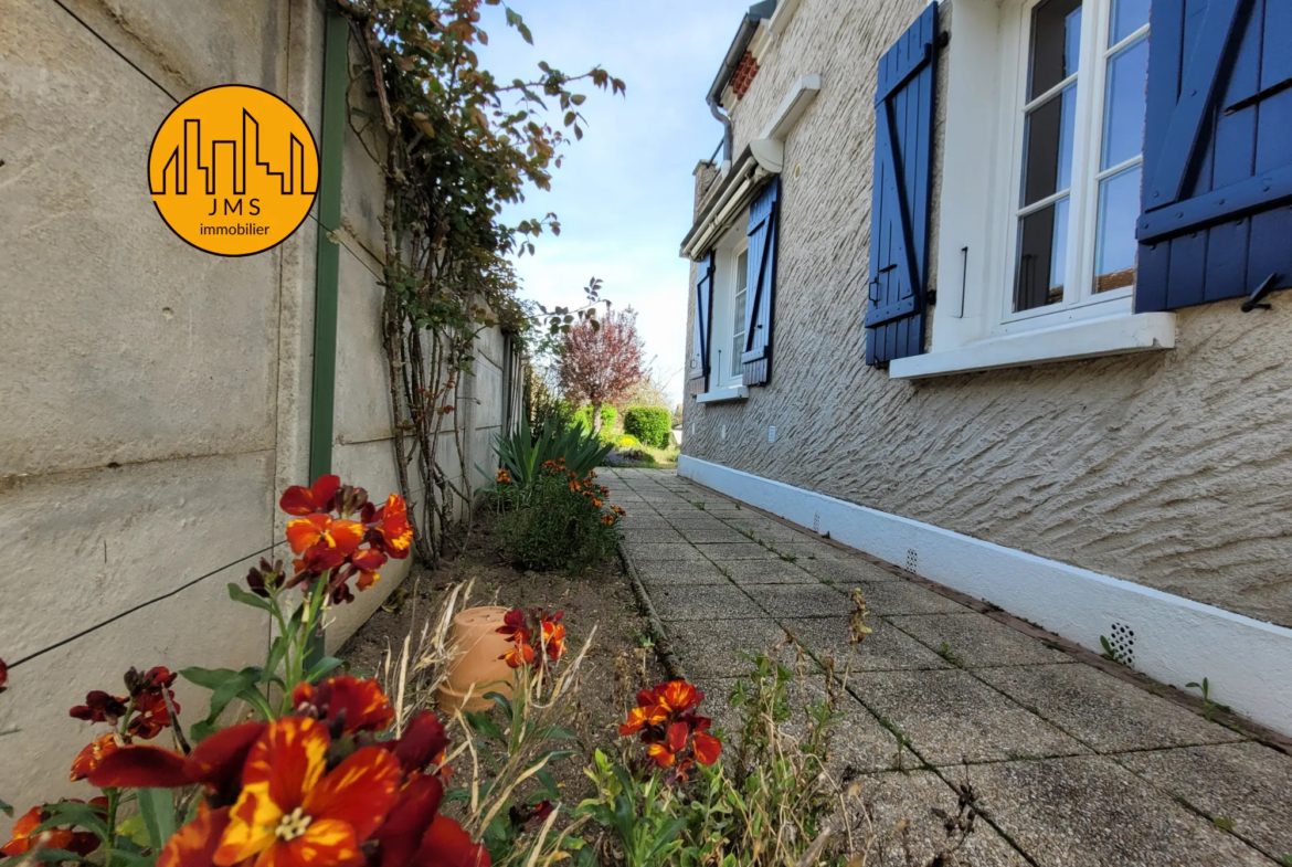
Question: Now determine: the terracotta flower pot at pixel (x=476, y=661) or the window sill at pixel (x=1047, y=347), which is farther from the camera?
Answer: window sill

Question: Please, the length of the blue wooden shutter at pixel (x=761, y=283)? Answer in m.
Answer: 1.28

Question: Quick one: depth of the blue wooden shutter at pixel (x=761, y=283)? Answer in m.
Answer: 4.23

